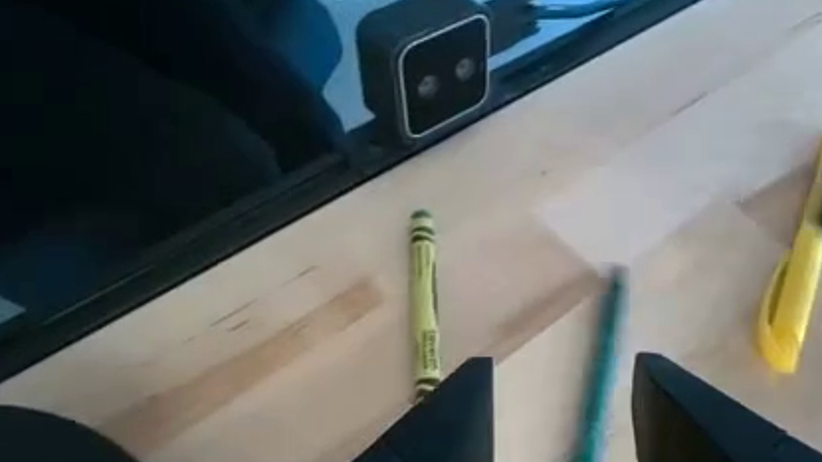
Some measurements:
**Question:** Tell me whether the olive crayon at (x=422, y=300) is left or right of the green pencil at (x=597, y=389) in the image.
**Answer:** left

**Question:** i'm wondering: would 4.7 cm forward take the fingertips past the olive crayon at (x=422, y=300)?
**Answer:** no

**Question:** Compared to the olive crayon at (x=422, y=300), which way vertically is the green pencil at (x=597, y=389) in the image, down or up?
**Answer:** down

